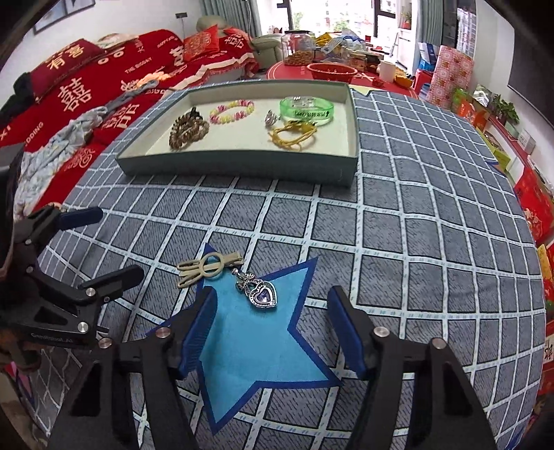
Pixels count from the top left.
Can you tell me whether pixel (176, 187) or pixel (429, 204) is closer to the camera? pixel (429, 204)
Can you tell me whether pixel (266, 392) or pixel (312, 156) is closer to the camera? pixel (266, 392)
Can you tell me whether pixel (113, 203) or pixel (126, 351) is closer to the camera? pixel (126, 351)
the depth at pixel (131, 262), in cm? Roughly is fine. about 16 cm
